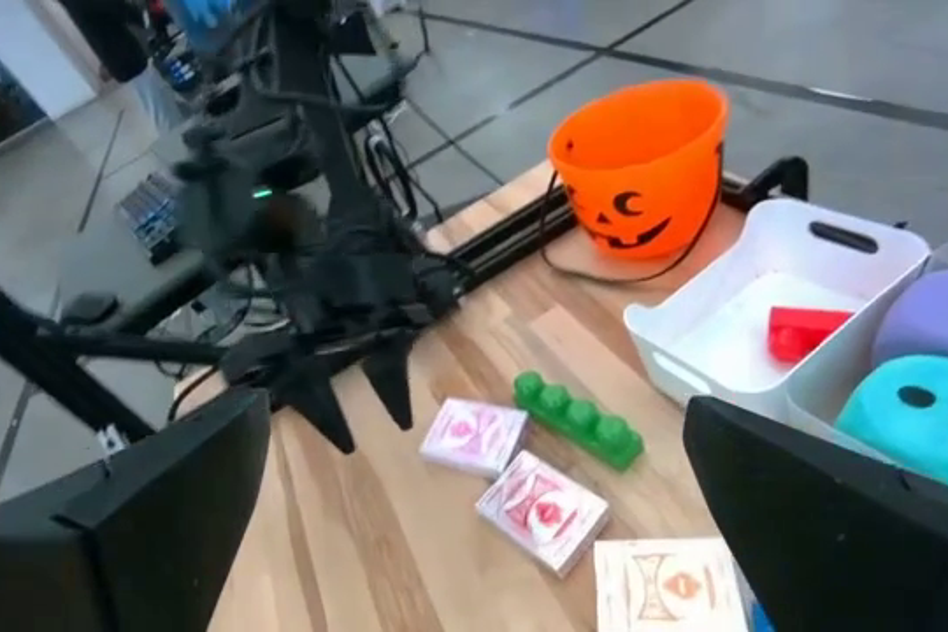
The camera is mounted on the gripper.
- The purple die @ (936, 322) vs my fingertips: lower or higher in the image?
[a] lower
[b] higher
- [b] higher
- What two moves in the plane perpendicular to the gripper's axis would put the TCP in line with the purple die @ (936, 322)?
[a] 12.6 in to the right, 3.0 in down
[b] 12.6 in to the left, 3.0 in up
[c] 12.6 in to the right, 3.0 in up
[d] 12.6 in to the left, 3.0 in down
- [a] 12.6 in to the right, 3.0 in down
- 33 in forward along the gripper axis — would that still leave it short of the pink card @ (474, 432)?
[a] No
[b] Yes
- [a] No
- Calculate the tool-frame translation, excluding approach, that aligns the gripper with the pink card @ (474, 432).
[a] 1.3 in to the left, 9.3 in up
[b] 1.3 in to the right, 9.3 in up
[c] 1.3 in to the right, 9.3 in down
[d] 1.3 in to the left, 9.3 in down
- [c] 1.3 in to the right, 9.3 in down
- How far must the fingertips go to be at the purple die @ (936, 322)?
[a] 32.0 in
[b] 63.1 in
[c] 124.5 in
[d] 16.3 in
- [d] 16.3 in
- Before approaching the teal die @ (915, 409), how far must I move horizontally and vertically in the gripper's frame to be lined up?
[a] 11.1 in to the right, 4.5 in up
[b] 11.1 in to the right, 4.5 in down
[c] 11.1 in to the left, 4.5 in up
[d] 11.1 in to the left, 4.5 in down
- [b] 11.1 in to the right, 4.5 in down
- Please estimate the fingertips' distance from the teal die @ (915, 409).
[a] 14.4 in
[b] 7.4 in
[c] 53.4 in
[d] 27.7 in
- [a] 14.4 in
